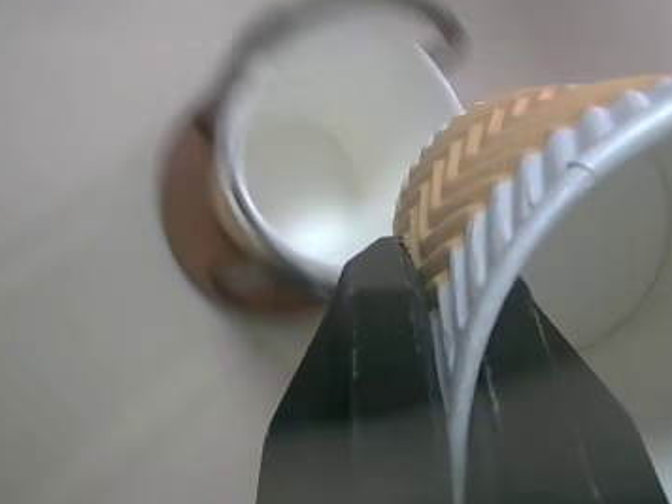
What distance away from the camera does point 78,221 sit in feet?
0.95

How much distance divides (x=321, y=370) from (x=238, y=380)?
0.804ft

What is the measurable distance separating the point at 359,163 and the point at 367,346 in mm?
258

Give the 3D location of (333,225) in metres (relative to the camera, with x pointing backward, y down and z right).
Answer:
(-0.317, -0.011, -0.001)

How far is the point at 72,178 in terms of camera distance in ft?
0.95

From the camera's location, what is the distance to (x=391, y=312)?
7.0 cm

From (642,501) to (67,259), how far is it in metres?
0.26

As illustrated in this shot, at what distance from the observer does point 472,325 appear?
67mm

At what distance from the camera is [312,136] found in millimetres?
315

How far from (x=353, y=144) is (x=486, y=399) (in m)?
0.26

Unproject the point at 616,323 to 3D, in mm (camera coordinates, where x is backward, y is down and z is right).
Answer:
(-129, 12, 48)

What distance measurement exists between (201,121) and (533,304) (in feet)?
0.82

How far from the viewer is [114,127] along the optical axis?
0.29 metres

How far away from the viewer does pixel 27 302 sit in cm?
28.4

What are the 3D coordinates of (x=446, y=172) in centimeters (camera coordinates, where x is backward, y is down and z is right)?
(-8.8, -0.9, 1.3)

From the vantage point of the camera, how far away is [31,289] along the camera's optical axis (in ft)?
0.93

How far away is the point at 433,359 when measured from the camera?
0.07 metres
